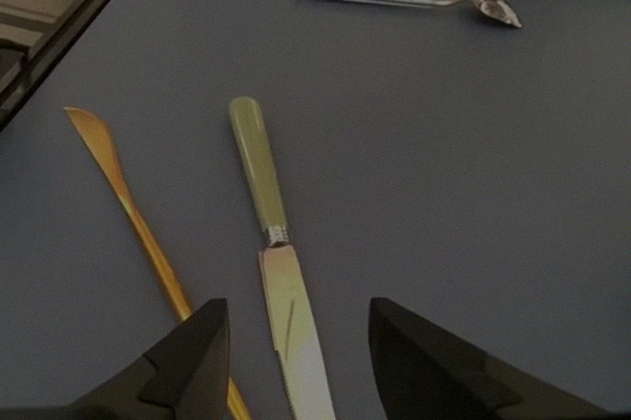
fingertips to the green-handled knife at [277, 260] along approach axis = 11 cm
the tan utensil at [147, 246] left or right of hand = left
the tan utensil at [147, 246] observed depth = 22 cm
